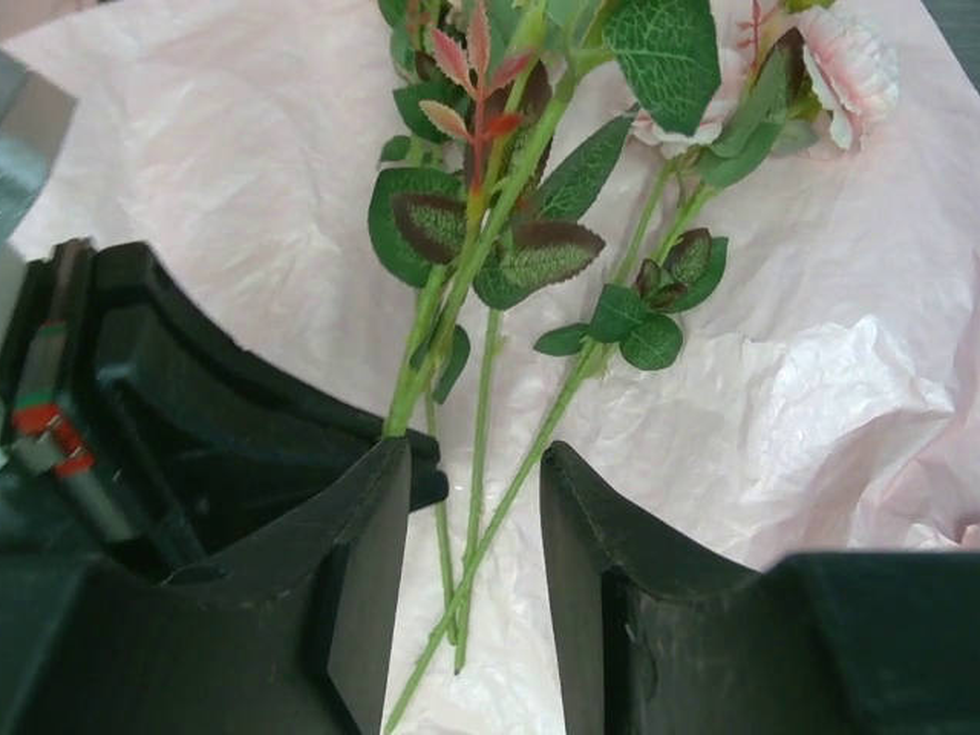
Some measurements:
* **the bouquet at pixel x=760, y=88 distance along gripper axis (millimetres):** 216
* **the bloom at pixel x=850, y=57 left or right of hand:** right
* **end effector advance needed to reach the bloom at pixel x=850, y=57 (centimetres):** 22.0
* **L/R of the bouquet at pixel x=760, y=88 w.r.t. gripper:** right
